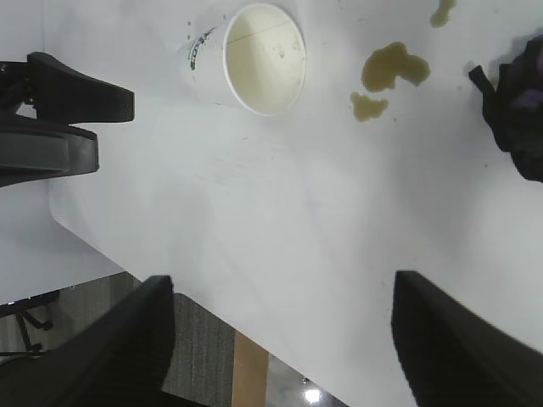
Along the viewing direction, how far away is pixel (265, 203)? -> Its depth is about 0.427 m.
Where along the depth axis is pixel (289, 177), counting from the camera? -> Around 0.404 m.
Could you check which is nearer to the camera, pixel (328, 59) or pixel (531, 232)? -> The closer one is pixel (531, 232).
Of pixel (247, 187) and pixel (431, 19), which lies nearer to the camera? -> The nearer one is pixel (431, 19).
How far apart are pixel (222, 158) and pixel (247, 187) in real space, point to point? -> I get 0.046 m.
